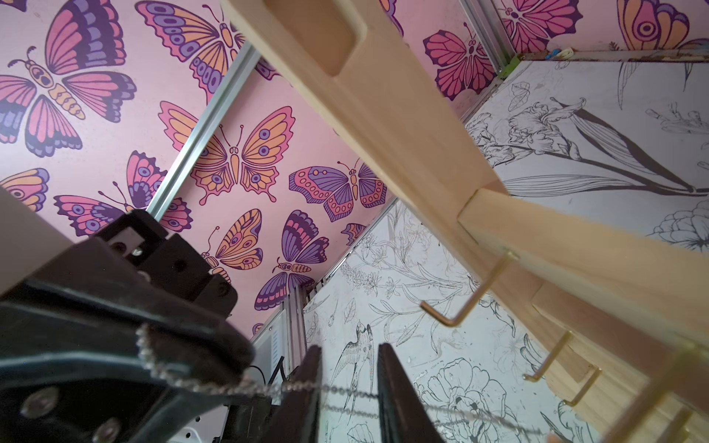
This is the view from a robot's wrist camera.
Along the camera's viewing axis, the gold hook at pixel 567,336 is 5.1 inches out.
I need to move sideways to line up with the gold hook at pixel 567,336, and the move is 4.5 inches to the right.
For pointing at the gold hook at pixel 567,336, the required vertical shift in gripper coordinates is down.
